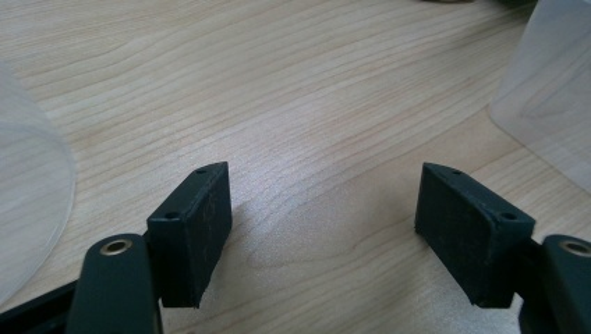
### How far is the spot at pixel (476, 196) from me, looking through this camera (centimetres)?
Roughly 7.0 cm.

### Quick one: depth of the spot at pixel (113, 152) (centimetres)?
Depth: 11.9 cm.

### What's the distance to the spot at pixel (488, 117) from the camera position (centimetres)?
I'd estimate 12.8 cm.

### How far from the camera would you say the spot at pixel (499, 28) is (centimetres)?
About 15.9 cm from the camera.

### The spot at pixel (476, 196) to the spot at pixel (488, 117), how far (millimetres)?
76 mm

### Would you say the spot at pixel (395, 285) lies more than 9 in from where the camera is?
No.

